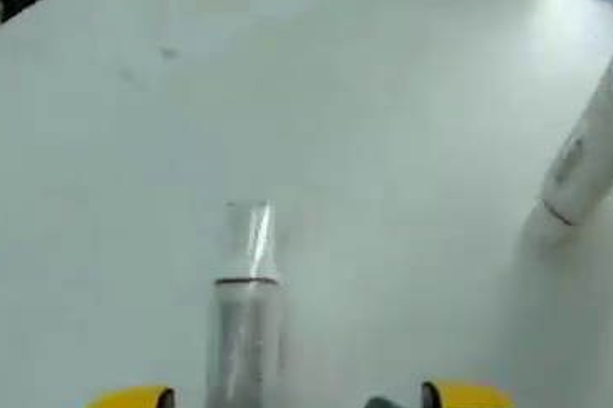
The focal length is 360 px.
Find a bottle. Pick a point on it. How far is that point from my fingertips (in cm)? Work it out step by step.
Where the fingertips would meet: at (276, 360), depth ≈ 12.4 cm
Bottle: at (245, 385), depth ≈ 12.0 cm
Ahead = object depth - fingertip depth = 12.0 - 12.4 = -0.4 cm
Right of the fingertips ≈ -1.2 cm
Down from the fingertips ≈ 0.9 cm
Straight-line distance = √(ahead² + right² + down²) = √((-0.4)² + (-1.2)² + 0.9²) = 1.6 cm
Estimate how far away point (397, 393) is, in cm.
14.0
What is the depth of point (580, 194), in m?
0.127
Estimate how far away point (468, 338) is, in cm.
15.0
